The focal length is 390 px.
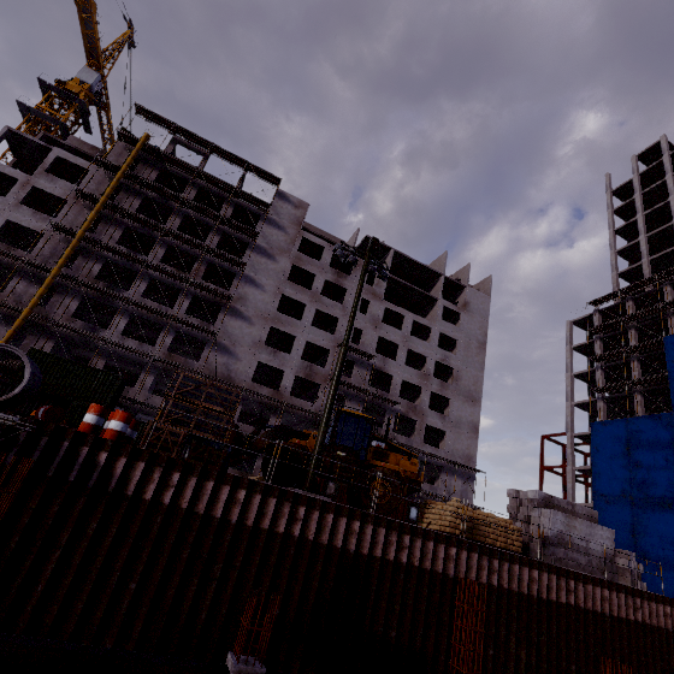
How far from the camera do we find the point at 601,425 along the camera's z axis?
4142 centimetres

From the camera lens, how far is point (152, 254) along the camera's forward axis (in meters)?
37.2

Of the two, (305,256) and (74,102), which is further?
(74,102)

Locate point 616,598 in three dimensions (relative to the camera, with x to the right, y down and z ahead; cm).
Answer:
(1184, 1109, 1601)

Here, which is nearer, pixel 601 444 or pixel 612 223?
pixel 601 444

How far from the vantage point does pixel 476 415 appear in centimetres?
4643

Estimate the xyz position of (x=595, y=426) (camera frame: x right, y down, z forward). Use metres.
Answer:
(28.34, 9.89, 41.98)

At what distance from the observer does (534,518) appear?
17.8 m

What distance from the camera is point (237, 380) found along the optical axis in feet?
120

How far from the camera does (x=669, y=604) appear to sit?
17.3 metres

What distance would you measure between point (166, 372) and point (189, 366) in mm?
1972

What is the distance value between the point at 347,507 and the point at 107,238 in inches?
1377

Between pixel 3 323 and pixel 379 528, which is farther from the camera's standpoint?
pixel 3 323

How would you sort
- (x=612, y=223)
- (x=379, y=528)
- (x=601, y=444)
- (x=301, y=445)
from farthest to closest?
(x=612, y=223), (x=601, y=444), (x=301, y=445), (x=379, y=528)

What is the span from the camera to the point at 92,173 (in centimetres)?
3735

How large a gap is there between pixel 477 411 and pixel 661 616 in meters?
30.4

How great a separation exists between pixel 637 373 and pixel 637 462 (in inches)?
407

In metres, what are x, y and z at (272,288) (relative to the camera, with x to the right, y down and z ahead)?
(-6.85, -5.13, 41.09)

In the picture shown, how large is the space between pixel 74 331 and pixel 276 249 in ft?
67.9

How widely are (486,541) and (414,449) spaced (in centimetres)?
2555

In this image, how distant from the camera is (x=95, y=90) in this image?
54719 millimetres

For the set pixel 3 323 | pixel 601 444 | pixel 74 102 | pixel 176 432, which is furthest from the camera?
pixel 74 102

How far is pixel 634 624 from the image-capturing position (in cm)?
1612
